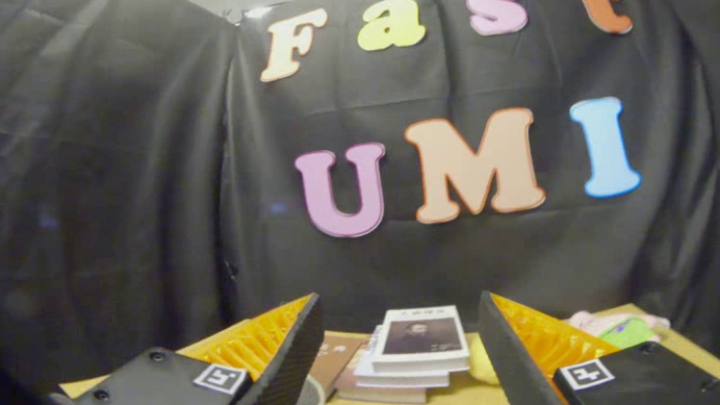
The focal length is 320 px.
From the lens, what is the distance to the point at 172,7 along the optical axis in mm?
854

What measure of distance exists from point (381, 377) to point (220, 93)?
1210mm

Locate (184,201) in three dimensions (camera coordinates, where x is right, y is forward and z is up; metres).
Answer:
(-0.614, 0.981, -0.010)

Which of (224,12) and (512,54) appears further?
(224,12)

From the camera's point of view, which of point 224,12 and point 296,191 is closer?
point 296,191

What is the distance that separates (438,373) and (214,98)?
1.236 metres

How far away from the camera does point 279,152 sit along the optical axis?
106.3 cm

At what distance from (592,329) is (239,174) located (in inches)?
45.39

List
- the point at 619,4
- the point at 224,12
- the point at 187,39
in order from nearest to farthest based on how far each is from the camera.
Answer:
the point at 619,4
the point at 187,39
the point at 224,12

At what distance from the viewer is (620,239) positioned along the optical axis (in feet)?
2.100

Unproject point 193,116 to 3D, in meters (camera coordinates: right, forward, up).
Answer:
(-0.633, 1.027, 0.344)

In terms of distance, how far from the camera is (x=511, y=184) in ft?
2.550

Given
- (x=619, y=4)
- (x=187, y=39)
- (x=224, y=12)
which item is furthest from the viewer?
(x=224, y=12)

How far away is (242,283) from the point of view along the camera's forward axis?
107.0 centimetres

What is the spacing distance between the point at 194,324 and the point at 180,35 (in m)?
1.215

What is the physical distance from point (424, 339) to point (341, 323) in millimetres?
526

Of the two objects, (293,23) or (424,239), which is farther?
(293,23)

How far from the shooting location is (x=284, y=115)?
1057mm

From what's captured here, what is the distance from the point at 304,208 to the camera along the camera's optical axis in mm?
1024

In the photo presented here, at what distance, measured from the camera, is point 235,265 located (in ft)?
3.534

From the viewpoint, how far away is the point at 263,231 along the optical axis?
1086 millimetres

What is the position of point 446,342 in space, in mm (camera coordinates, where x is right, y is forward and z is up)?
(142, 497, -291)

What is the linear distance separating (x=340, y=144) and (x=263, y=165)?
0.299m
